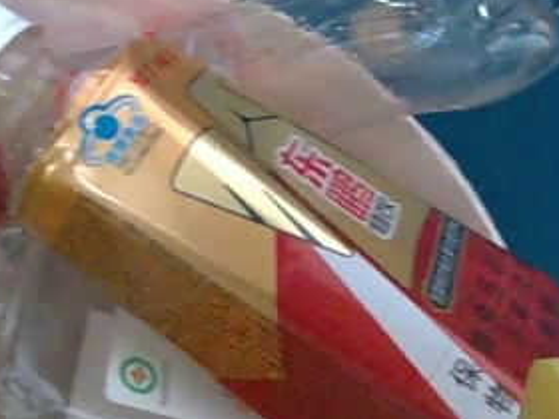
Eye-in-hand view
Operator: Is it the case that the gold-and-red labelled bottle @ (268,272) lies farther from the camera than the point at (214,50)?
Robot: No
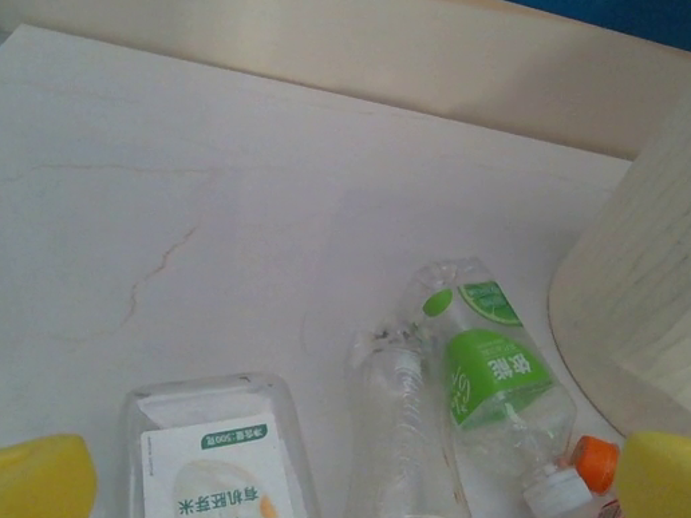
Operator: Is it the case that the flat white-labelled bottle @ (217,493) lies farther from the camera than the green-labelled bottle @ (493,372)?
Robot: No
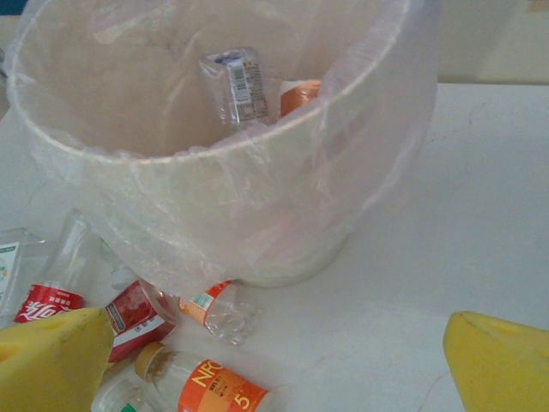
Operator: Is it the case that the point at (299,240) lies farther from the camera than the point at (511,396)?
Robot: Yes
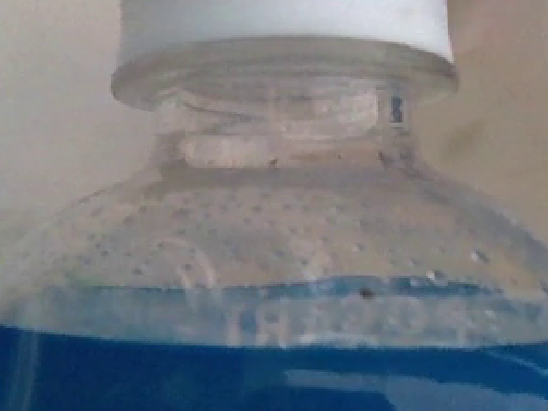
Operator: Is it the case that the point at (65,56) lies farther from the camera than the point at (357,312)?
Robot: Yes
